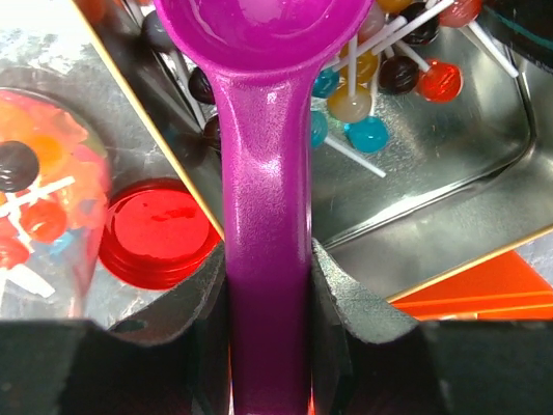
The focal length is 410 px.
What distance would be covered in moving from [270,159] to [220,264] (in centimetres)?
3.6

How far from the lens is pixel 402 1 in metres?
0.131

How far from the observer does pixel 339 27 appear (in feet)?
0.314

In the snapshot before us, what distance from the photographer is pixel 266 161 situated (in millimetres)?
101

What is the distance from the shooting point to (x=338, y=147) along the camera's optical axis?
0.538 ft

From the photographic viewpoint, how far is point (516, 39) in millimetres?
121

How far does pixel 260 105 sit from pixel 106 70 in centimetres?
10.0

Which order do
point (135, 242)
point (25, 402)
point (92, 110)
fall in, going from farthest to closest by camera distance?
point (135, 242), point (92, 110), point (25, 402)

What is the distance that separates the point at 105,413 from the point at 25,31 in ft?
0.531

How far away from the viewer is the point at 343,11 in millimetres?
96

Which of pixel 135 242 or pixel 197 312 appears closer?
pixel 197 312

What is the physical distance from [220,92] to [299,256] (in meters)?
0.046

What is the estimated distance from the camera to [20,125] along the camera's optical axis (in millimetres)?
137

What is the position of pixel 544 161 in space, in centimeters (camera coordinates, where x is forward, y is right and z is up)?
(14.6, 9.8, 1.7)

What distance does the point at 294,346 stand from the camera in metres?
0.108

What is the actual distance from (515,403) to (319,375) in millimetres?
69

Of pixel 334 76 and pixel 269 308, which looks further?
pixel 334 76

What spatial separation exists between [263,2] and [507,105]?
108mm

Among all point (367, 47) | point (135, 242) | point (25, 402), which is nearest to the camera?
point (25, 402)

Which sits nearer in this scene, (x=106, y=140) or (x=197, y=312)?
(x=197, y=312)

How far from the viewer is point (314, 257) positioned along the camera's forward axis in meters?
0.124

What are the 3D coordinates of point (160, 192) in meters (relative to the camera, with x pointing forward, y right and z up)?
(0.199, -0.057, 0.007)

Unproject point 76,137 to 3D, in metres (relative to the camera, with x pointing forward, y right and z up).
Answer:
(0.154, -0.077, 0.027)
